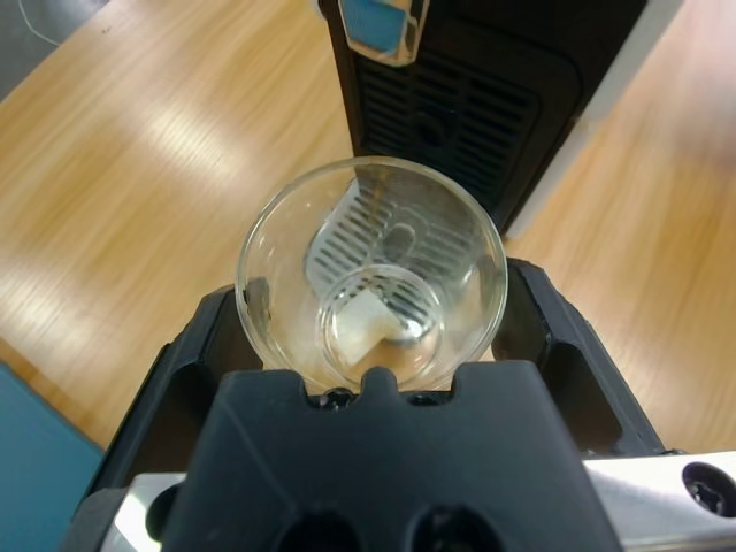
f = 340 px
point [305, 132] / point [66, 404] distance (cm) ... 22.2
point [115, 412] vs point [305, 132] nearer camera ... point [115, 412]
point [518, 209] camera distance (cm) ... 16.3
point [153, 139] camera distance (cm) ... 24.5
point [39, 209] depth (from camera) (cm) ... 23.2
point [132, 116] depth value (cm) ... 25.2
